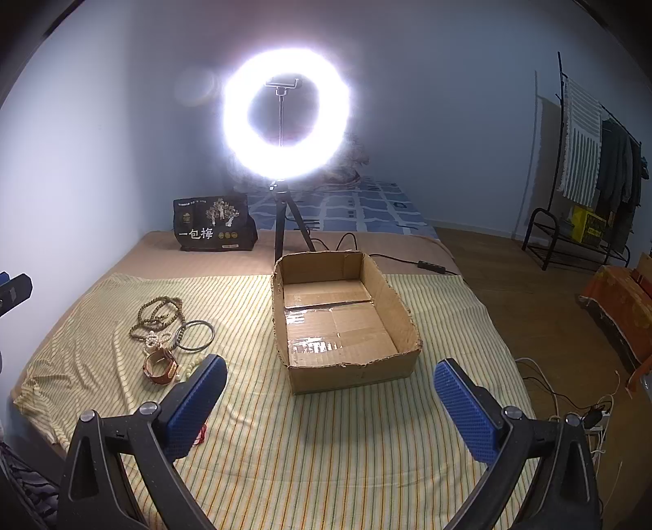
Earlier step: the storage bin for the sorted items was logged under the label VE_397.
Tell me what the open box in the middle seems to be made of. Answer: It seems to be made of brown cardboard.
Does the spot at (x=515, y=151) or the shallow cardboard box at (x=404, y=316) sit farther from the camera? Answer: The spot at (x=515, y=151)
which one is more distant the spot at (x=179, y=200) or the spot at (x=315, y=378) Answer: The spot at (x=179, y=200)
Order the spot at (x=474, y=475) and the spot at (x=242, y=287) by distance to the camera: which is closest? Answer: The spot at (x=474, y=475)
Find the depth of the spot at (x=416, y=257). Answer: 0.622 m
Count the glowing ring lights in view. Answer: There is one glowing ring light.
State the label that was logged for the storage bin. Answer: VE_397
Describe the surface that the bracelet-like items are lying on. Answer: They are lying on a pale yellow striped cloth.
